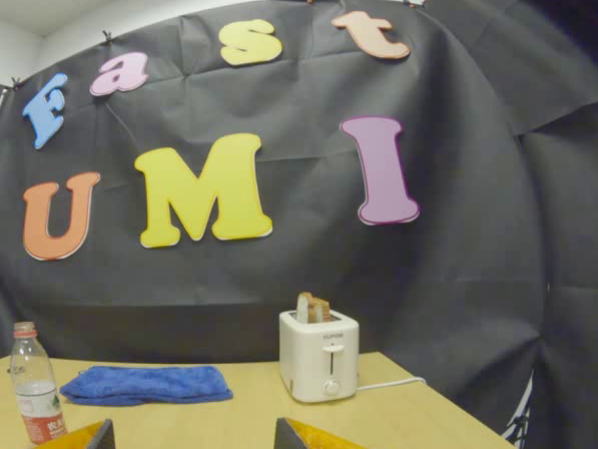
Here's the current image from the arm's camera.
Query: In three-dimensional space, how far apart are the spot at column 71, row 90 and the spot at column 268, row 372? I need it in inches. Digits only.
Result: 49.6
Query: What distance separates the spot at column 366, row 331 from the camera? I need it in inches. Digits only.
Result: 29.9
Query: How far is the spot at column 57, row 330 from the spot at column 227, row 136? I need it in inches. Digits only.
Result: 30.9
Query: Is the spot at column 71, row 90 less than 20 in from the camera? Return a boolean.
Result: False
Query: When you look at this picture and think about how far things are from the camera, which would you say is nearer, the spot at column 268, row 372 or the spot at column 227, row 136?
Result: spot at column 268, row 372
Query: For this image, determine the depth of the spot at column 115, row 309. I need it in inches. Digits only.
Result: 28.5
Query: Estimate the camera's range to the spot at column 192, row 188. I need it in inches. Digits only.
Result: 31.4
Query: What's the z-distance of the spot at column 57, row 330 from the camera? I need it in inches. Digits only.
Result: 28.0
